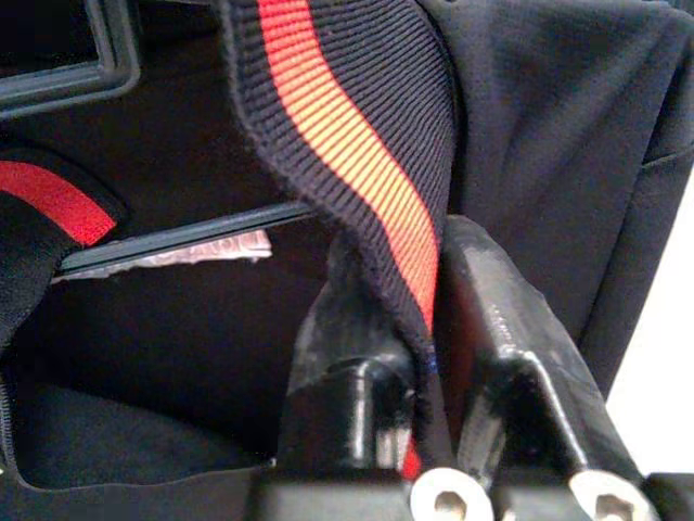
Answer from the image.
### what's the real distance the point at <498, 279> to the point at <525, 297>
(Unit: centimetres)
0.5 centimetres.

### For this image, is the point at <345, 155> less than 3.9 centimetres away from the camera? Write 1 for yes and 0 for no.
0

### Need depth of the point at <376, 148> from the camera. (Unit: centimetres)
6.5 centimetres.

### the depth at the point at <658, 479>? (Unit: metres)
0.057 metres.

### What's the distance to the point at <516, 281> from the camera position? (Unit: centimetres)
6.6 centimetres.

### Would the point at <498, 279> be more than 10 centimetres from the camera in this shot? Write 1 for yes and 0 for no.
0

